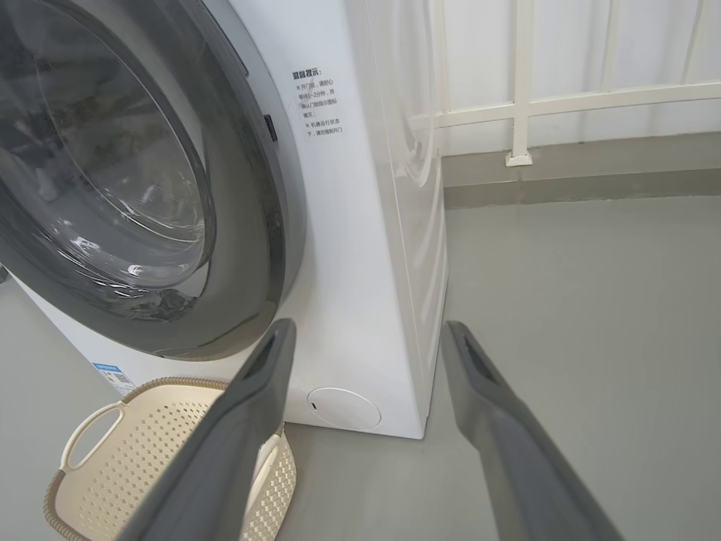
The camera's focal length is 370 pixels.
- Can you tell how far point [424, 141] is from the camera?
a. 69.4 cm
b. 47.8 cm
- b
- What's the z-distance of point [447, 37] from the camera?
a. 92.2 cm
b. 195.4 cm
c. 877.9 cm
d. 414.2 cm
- a
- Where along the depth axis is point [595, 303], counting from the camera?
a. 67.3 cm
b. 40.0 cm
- a
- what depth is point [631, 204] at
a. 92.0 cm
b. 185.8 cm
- a
